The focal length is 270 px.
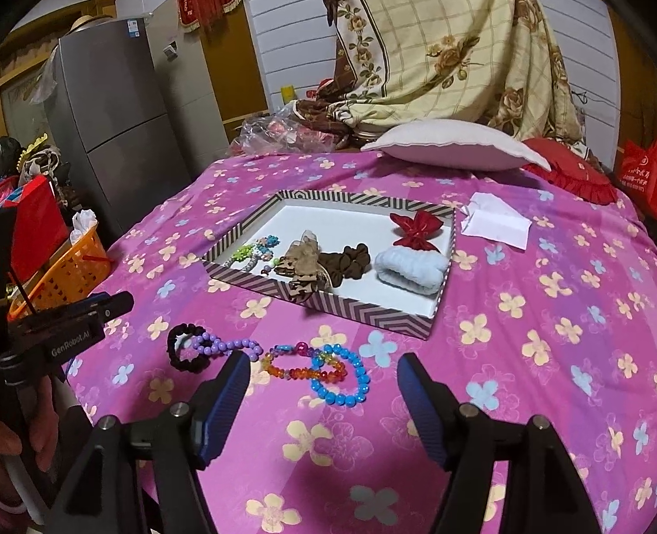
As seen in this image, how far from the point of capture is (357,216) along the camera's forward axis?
17.94 inches

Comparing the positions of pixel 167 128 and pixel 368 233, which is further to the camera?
pixel 167 128

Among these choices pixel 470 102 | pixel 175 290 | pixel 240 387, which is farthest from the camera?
pixel 470 102

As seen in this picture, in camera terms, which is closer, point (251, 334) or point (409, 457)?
point (409, 457)

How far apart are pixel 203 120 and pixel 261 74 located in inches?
21.56

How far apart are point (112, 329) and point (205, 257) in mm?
215

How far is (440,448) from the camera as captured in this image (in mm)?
63

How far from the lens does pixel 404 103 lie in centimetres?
83.8

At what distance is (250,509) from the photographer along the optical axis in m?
0.14

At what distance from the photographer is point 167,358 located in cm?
27.8

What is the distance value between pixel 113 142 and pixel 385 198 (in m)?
1.30

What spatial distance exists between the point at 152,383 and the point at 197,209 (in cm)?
50.1

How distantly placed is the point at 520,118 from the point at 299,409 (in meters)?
1.11

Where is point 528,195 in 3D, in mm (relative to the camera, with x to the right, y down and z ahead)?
(418, -159, 431)

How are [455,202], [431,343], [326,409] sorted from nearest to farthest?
[326,409] < [431,343] < [455,202]

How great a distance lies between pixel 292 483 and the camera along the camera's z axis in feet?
0.54

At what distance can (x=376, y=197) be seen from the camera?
43.1 centimetres

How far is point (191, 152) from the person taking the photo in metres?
1.57

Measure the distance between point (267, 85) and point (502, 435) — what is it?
4.926 ft

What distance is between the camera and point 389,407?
208 mm

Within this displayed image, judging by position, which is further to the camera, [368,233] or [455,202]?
[455,202]

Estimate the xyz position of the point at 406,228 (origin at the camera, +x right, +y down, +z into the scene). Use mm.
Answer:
(112, -57, 372)

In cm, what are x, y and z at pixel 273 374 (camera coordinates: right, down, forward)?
(-5.5, 10.7, 24.7)
